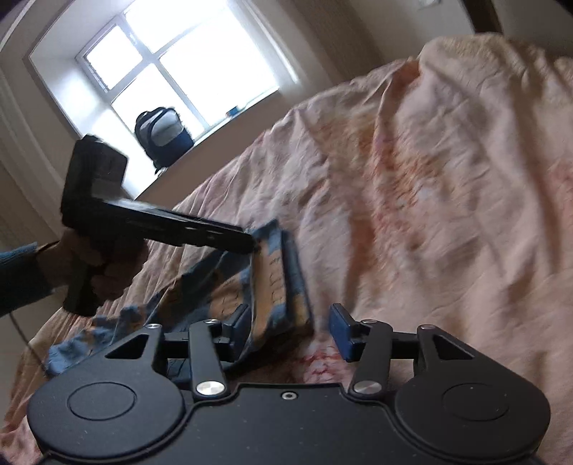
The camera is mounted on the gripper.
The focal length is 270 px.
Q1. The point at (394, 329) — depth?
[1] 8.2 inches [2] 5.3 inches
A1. [2]

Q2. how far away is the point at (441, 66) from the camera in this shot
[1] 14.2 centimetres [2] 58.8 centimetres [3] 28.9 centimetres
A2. [3]

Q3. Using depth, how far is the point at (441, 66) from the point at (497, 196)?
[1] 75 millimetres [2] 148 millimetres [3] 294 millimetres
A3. [3]

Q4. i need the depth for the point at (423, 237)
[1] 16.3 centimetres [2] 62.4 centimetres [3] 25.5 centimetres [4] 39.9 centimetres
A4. [1]

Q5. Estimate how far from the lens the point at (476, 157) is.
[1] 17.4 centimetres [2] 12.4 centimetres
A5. [1]

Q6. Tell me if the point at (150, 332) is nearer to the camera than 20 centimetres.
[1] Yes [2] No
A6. [1]

